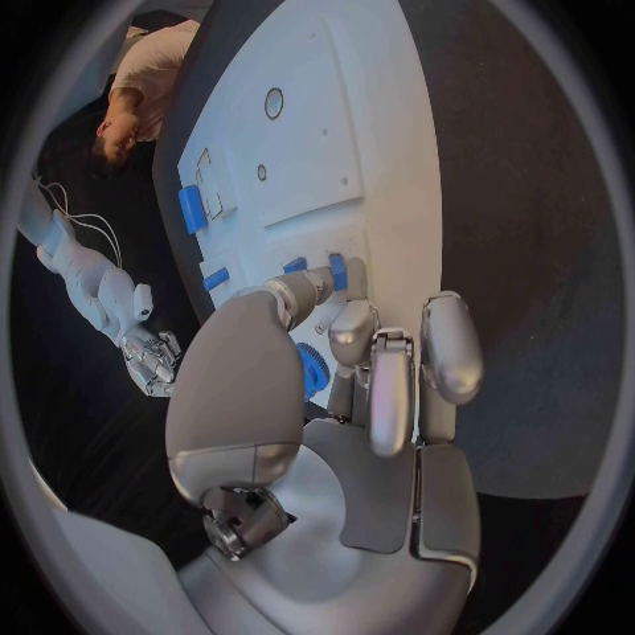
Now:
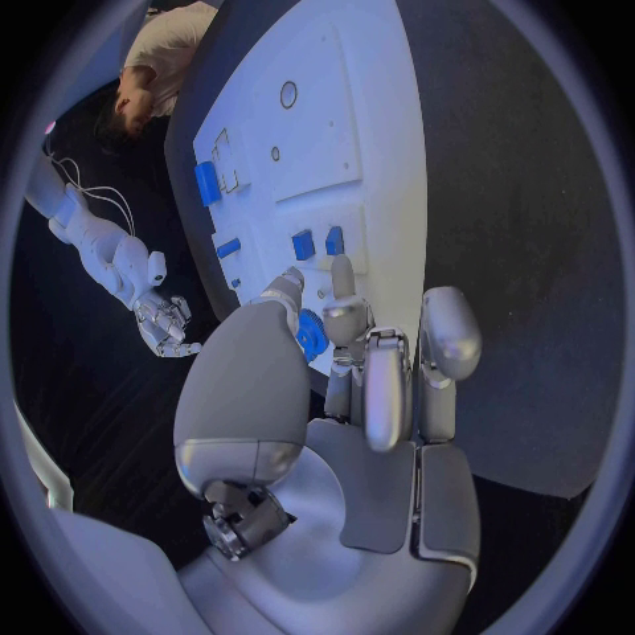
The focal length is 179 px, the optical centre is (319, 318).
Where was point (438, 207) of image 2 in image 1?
[454, 224]
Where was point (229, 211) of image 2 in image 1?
[216, 238]
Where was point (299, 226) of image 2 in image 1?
[292, 254]
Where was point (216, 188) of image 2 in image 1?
[201, 214]
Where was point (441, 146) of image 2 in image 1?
[455, 152]
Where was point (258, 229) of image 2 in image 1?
[247, 258]
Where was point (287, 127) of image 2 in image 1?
[274, 141]
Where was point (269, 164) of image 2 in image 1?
[255, 185]
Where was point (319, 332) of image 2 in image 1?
[319, 369]
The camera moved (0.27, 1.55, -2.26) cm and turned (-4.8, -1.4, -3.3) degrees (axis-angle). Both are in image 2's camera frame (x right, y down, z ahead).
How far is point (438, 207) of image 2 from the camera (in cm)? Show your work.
Match in image 1: (454, 224)
Lens distortion: too large to triangulate
Depth by eye ≈ 10.3 cm
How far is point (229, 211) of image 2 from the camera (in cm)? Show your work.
Match in image 1: (216, 238)
Lens distortion: too large to triangulate
Depth by eye ≈ 25.5 cm
